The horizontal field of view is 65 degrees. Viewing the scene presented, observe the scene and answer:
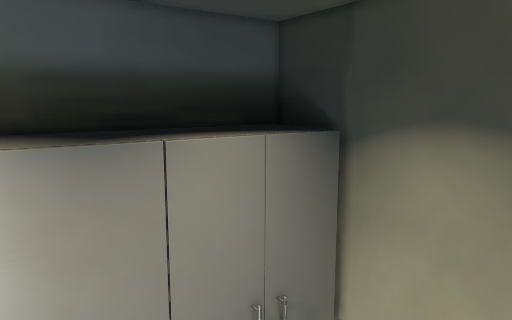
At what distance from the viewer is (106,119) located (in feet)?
4.070

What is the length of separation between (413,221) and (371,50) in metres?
0.523

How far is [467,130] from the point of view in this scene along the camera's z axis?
3.258ft

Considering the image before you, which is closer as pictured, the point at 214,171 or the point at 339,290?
the point at 214,171

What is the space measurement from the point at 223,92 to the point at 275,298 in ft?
2.411

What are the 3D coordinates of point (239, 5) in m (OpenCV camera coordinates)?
(-0.054, -0.503, 1.301)

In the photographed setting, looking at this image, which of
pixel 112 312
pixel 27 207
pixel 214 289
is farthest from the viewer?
pixel 214 289

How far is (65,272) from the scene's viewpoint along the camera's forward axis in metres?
0.872

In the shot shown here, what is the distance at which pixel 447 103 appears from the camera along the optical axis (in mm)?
1029

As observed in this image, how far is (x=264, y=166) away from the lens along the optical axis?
1.143m

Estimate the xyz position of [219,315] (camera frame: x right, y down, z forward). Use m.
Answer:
(-0.102, 0.436, 1.119)

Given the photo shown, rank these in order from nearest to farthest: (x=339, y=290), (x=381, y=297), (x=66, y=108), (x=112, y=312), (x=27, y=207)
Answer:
1. (x=27, y=207)
2. (x=112, y=312)
3. (x=66, y=108)
4. (x=381, y=297)
5. (x=339, y=290)

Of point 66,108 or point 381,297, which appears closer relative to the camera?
point 66,108

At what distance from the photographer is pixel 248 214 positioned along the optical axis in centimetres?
113.2

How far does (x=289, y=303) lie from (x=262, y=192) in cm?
39.0

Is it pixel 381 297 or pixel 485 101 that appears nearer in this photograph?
pixel 485 101

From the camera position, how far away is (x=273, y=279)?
3.989 feet

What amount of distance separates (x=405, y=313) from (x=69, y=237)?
0.956 metres

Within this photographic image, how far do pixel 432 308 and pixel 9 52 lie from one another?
53.39 inches

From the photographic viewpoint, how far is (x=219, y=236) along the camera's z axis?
1086 mm

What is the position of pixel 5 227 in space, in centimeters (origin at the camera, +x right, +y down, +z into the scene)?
(-50.0, 13.5, 79.7)

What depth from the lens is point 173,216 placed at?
100.1 cm

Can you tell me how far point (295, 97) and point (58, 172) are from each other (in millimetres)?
925
